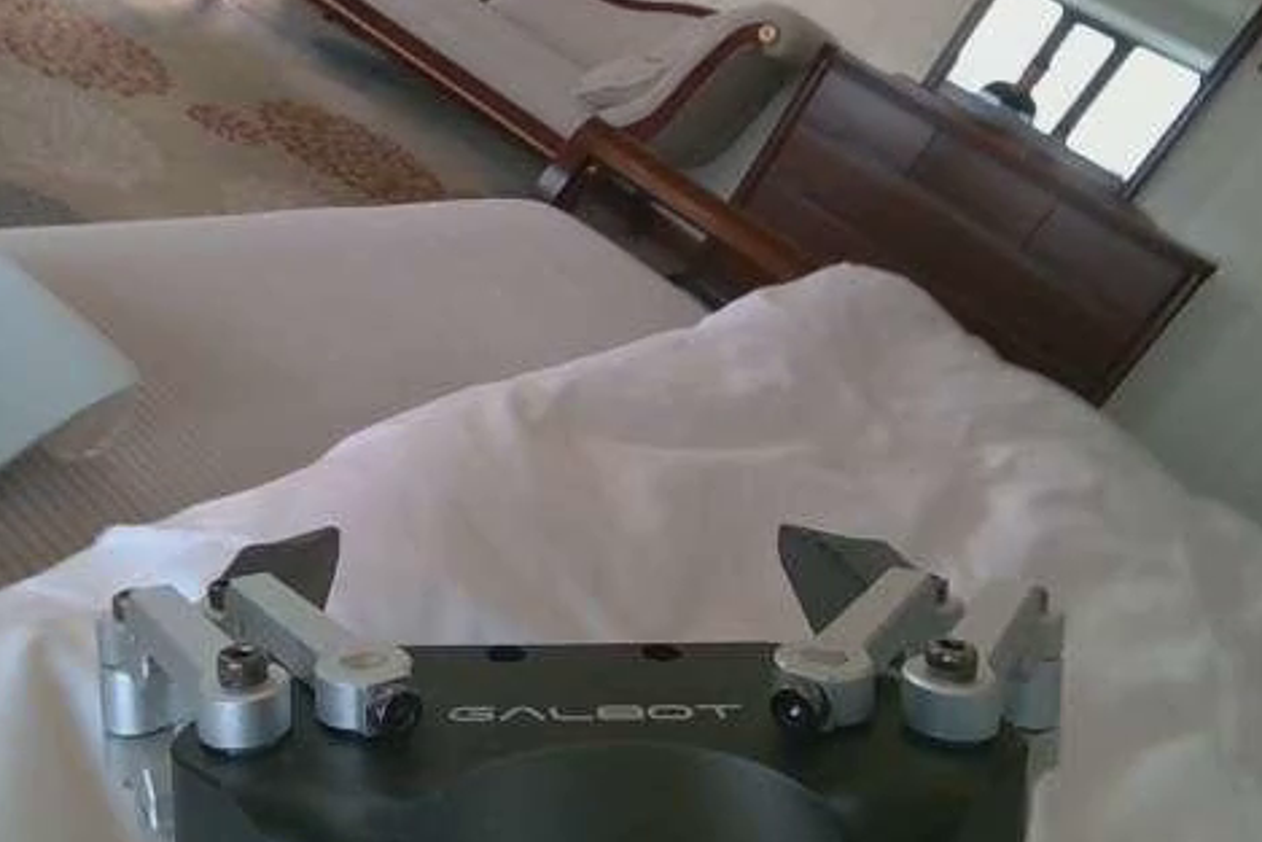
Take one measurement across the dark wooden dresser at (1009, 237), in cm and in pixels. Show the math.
True span ≈ 108.5 cm
Endpoints: (782, 121), (1168, 318)
Span in pixels = sqrt((1168 - 782)^2 + (318 - 121)^2) = 433 px
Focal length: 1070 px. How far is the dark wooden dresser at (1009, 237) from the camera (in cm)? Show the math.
Depth = focal length * true span / span in pixels = 1070 * 108.5 / 433 = 268.1 cm
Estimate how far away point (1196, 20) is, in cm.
284.7
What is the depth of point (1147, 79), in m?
2.918
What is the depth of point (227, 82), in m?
2.779
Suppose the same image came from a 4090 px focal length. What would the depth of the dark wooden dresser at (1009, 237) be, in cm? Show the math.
Depth = focal length * true span / span in pixels = 4090 * 108.5 / 433 = 1024.9 cm
